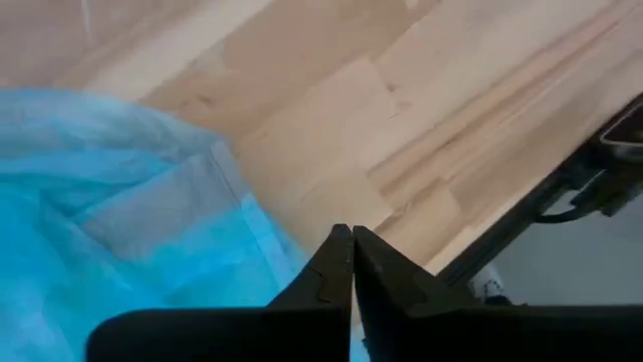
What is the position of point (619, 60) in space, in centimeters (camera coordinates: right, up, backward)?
(19.5, 8.2, -21.3)

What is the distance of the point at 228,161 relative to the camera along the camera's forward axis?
0.167m

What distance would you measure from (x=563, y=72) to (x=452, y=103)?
3.20 inches

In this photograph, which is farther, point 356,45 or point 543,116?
point 543,116

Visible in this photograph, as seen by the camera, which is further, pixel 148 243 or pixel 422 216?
pixel 422 216

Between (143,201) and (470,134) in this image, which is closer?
(143,201)

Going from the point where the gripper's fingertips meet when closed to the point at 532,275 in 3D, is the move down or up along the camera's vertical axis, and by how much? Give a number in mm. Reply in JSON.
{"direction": "down", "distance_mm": 43}

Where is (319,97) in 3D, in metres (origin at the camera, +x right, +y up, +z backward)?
(-0.002, 0.047, -0.174)

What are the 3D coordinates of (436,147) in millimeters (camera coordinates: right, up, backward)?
(67, 22, -193)

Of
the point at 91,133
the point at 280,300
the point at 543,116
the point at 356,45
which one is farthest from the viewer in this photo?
the point at 543,116

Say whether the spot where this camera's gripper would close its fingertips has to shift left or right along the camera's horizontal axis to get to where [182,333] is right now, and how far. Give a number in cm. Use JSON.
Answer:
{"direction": "left", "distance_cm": 2.5}

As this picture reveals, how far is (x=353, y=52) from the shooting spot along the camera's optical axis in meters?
0.174

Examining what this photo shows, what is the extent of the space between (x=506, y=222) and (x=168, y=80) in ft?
0.709

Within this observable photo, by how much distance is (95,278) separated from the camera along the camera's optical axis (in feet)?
0.472

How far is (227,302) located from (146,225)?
0.054m

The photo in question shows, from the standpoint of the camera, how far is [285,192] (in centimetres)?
17.7

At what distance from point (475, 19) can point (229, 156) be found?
0.160m

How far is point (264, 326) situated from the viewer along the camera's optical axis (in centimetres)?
3.5

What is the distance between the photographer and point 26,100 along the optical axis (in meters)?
0.142

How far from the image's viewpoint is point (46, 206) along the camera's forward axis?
140mm

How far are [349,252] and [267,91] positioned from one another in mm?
113

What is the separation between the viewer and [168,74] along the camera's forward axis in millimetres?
155

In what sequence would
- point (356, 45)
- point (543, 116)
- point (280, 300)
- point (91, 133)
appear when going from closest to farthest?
point (280, 300) < point (91, 133) < point (356, 45) < point (543, 116)

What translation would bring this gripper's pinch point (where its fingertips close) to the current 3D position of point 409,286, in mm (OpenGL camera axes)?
(7, -1, 45)

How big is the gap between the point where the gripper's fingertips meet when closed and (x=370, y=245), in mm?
23

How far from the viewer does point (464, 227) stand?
0.206 meters
